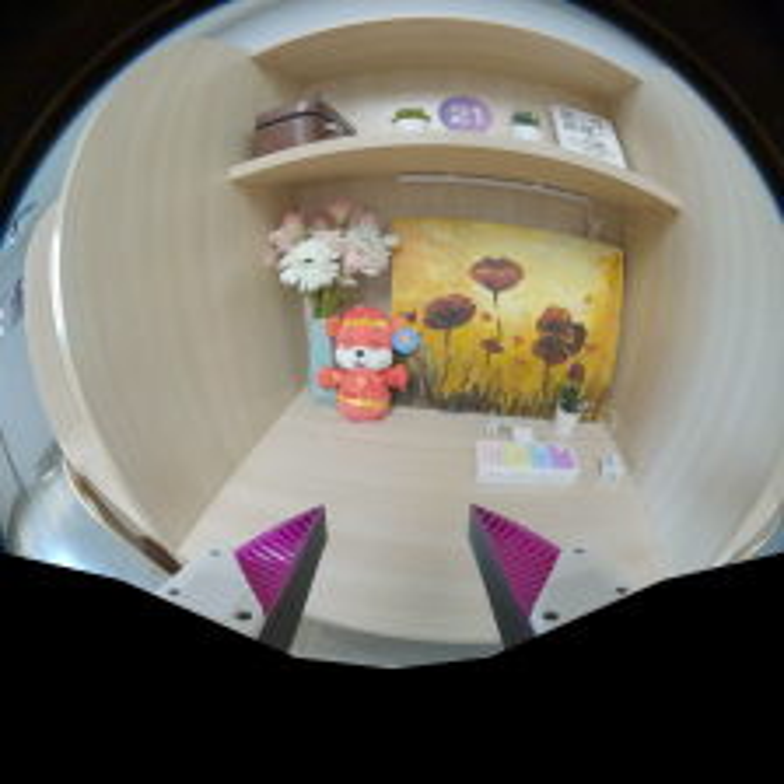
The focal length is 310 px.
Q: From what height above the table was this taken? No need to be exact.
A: 15 inches
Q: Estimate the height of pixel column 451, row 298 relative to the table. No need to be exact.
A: 9 inches
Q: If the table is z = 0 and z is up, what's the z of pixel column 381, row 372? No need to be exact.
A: 4 inches
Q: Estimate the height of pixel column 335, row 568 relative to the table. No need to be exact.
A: 0 inches
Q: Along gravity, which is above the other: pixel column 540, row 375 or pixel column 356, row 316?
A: pixel column 356, row 316
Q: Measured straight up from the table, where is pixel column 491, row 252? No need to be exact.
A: 13 inches
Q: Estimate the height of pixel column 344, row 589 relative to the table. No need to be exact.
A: 0 inches
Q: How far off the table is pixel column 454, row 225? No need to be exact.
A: 15 inches
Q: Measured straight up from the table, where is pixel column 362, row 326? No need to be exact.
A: 8 inches
